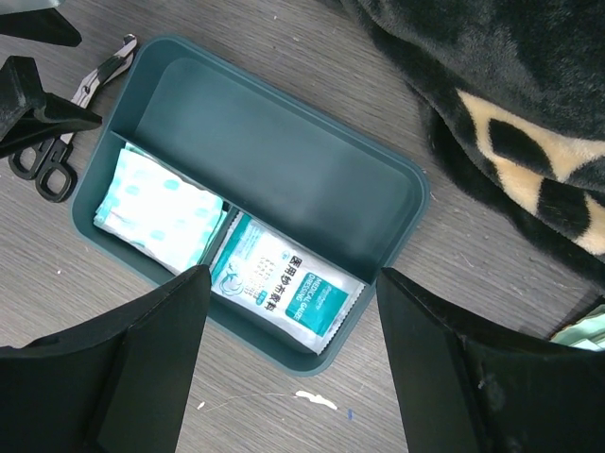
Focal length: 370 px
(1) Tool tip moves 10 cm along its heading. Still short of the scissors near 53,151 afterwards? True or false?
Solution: True
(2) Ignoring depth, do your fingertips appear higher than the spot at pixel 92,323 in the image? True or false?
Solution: True.
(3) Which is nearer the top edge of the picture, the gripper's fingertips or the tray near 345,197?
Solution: The tray near 345,197 is closer to the top edge than the gripper's fingertips.
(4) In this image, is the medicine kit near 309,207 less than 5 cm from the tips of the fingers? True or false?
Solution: False
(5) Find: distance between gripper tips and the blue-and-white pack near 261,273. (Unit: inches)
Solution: About 4.5 in from the blue-and-white pack near 261,273.
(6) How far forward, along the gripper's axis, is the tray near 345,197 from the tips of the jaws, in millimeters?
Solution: 100 mm forward.
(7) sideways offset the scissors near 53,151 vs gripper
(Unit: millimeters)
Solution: 190 mm to the left, more or less.
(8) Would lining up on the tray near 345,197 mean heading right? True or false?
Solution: True
